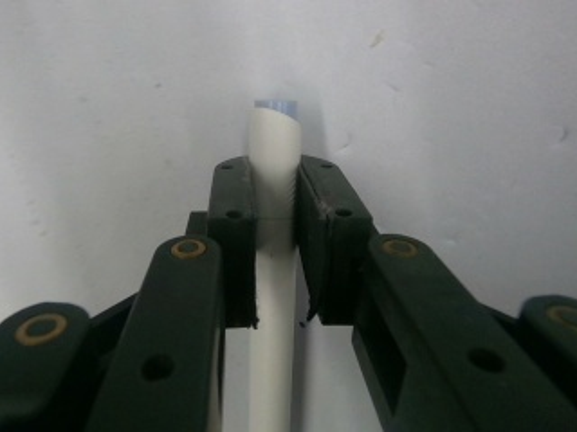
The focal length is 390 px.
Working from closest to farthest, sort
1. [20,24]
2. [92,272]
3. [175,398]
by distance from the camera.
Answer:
[175,398] → [20,24] → [92,272]

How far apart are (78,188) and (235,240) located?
0.220ft

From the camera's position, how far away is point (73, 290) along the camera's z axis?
0.125 m

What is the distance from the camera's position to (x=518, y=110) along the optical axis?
10.7 centimetres

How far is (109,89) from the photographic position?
0.350 feet

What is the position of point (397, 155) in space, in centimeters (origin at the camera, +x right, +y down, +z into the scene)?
(3.0, -1.7, 11.1)

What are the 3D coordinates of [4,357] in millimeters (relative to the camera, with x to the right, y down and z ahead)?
(-39, 19, 50)

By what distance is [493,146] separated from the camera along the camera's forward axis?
0.359 ft

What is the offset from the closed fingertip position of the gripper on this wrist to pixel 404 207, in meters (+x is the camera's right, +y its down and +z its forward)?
(0.038, 0.002, 0.007)

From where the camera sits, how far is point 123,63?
105 millimetres

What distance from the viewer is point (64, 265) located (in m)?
0.122

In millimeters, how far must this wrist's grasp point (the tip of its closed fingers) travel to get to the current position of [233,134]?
21

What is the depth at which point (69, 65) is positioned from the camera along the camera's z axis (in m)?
0.105

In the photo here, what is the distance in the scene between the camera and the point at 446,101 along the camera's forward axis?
0.350ft

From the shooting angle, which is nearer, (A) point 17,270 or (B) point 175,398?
(B) point 175,398

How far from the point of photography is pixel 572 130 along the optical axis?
0.108 meters

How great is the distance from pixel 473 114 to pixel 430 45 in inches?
0.84

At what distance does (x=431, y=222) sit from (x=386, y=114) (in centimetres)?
3.3

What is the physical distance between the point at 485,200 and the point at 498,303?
0.032 meters

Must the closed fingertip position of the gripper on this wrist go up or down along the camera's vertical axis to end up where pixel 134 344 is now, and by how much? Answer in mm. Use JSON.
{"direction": "down", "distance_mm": 23}

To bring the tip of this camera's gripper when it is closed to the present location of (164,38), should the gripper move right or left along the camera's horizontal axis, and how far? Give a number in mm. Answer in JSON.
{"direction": "left", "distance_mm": 28}

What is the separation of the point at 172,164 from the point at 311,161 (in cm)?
4.1

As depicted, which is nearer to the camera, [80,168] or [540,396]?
[540,396]

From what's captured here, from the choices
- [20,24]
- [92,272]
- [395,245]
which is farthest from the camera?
[92,272]

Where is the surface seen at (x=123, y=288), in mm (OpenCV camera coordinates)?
(-54, 24, 124)
